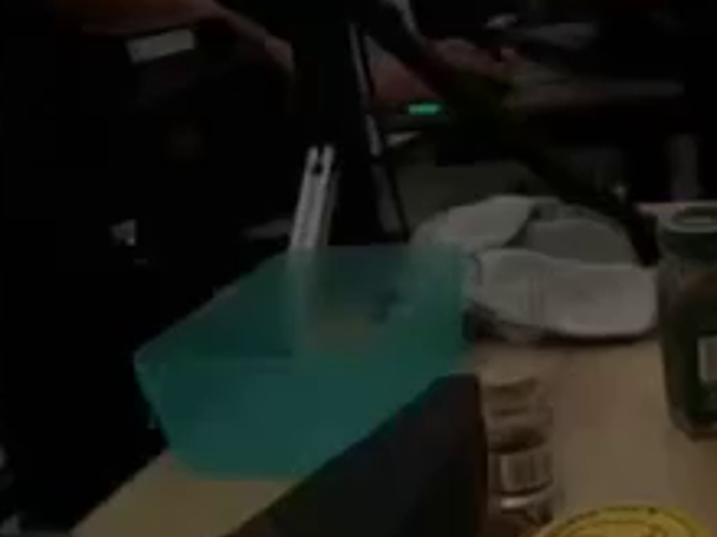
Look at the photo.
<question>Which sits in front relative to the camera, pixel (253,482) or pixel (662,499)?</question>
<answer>pixel (662,499)</answer>
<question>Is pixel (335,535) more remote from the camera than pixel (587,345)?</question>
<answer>no</answer>
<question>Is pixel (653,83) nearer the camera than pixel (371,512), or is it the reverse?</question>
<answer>pixel (371,512)</answer>
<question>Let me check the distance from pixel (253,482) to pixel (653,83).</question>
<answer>around 0.754m</answer>
